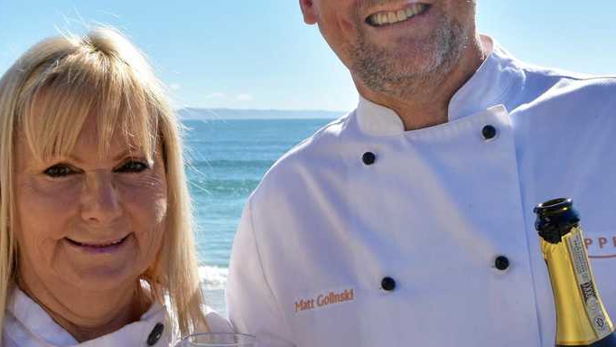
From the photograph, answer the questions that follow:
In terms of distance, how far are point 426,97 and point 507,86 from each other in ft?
0.76

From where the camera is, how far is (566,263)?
1.63 metres

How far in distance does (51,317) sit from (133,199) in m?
0.41

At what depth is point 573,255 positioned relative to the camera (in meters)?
1.62

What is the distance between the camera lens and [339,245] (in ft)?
8.54

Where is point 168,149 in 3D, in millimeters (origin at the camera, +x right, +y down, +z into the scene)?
(-392, -68, 2584)

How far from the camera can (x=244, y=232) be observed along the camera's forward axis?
282 cm

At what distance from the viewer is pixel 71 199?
7.73 feet

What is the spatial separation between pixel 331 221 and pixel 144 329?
0.60 metres

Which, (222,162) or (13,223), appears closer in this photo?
(13,223)

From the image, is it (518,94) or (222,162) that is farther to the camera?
(222,162)

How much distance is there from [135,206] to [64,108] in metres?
0.31

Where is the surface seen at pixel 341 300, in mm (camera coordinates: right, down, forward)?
(93, 348, 2528)

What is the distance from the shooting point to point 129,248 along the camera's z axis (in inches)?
95.5

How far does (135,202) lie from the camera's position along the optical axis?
2410mm

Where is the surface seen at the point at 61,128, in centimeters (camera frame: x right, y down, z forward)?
(-63, -11, 234)

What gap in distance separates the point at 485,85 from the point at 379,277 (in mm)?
612

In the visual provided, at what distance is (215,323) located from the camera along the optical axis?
8.95ft

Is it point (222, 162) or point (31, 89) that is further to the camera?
point (222, 162)

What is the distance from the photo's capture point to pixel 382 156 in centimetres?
257

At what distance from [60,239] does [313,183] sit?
2.41 feet
